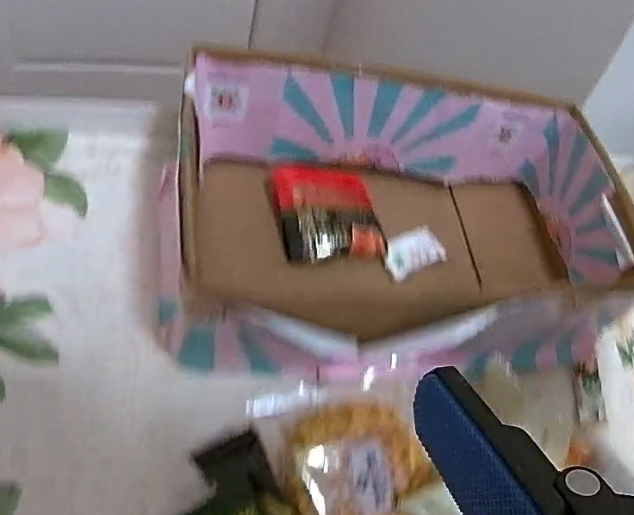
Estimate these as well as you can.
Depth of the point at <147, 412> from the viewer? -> 279 millimetres
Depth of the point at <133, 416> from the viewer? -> 275 millimetres
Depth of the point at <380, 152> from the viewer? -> 399 millimetres
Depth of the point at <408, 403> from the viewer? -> 326 millimetres
